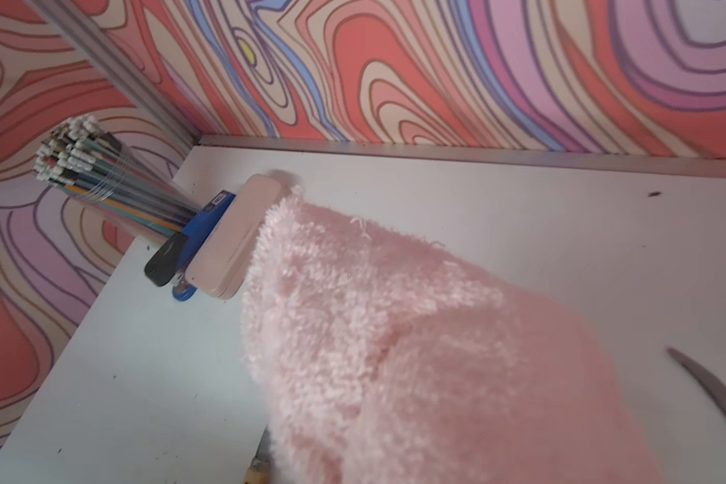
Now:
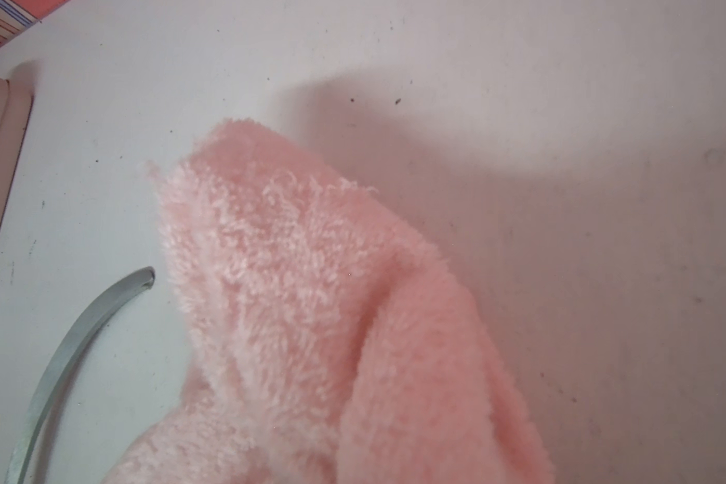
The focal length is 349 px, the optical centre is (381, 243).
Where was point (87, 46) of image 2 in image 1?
[342, 186]
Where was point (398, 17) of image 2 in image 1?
[542, 266]
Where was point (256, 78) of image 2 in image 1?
[464, 258]
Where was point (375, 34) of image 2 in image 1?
[530, 267]
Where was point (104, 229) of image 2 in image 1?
hidden
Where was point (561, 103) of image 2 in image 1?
[603, 327]
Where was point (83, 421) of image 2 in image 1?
hidden
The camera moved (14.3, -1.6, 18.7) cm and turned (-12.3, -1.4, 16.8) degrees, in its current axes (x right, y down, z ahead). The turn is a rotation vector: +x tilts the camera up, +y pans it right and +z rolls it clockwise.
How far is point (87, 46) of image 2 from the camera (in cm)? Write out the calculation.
Match in image 1: (342, 186)
Lens distortion: small, but non-square pixels can throw off triangulation
Depth by eye ≈ 25.7 cm
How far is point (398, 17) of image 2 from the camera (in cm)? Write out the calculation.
Match in image 1: (542, 266)
Lens distortion: small, but non-square pixels can throw off triangulation
Depth by eye ≈ 13.2 cm
